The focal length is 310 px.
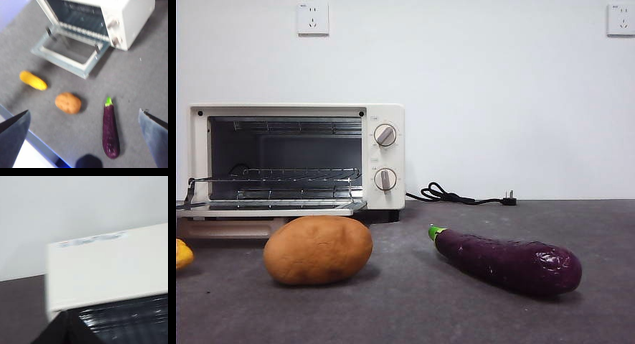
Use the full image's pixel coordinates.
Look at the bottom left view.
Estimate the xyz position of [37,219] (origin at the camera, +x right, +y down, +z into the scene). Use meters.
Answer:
(-0.126, -0.112, 0.844)

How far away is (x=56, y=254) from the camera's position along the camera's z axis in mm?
621

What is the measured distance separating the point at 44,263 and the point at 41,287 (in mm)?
81

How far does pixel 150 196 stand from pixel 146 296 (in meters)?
0.421

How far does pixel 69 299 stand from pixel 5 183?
42.0 cm

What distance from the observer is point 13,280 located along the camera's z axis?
36.60 inches

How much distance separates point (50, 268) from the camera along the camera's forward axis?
0.584 meters

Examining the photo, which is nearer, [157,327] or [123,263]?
[123,263]

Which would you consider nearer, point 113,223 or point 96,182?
point 96,182

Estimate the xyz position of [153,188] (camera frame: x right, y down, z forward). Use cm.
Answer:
(18.0, -18.8, 82.7)

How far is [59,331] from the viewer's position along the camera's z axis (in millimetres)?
109

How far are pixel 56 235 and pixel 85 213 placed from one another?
103 millimetres

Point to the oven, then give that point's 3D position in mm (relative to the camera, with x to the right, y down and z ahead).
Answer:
[158, 286], at (118, 42, 501)

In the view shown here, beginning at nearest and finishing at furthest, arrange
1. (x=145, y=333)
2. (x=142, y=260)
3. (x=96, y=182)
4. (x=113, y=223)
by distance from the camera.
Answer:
(x=142, y=260), (x=145, y=333), (x=96, y=182), (x=113, y=223)

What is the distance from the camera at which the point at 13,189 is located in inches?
31.24

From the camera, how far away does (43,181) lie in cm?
79.1

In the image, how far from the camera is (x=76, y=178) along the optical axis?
794 mm

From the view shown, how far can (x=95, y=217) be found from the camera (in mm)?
856
